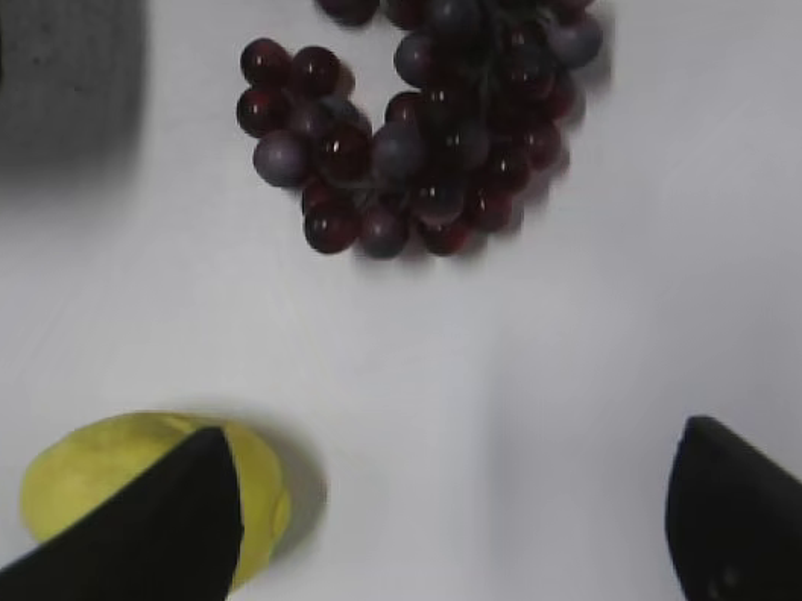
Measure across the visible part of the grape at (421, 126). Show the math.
True size ≈ 11.7 cm
Edge pixels: (240, 126), (562, 126)
Size in pixels = 562 - 240 = 322 px
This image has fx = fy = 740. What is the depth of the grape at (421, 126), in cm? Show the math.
Depth = focal length · true size / size in pixels = 740 · 11.7 / 322 = 26.9 cm
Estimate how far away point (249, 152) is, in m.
0.290
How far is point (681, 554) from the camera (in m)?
0.116
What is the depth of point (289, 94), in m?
0.275
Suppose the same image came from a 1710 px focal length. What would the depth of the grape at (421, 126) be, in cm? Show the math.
Depth = focal length · true size / size in pixels = 1710 · 11.7 / 322 = 62.1 cm
